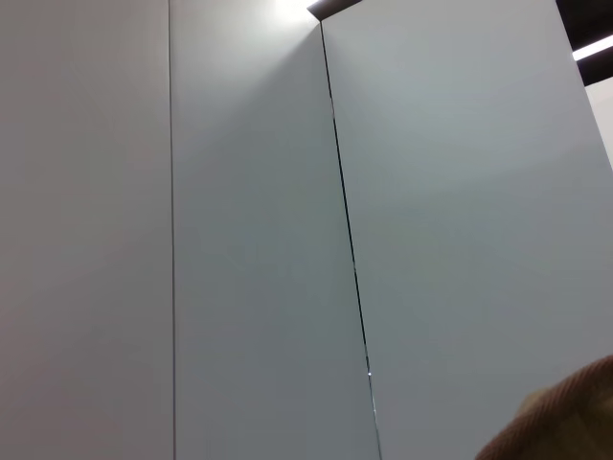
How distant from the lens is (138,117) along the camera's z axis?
2.094ft

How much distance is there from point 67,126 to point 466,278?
1.949 feet

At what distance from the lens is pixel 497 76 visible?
0.919 metres

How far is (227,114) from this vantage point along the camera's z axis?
2.591 ft

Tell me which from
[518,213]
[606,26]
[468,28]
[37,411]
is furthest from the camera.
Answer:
[606,26]

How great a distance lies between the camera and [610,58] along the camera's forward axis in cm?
311.3

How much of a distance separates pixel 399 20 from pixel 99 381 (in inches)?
32.35

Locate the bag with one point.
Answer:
[565, 422]

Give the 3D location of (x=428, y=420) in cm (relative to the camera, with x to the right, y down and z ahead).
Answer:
(18.9, 27.6, 86.4)

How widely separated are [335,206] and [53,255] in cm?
56.8

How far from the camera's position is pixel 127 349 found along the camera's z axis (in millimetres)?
539

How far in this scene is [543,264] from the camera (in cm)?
82.1

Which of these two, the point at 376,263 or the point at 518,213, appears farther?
the point at 376,263

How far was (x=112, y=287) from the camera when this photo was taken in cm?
54.5

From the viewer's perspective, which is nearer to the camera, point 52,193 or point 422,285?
point 52,193

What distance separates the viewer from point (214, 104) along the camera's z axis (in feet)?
2.522

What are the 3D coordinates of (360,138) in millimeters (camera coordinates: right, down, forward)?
(108, -169, 1045)

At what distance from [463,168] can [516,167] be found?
0.264 ft
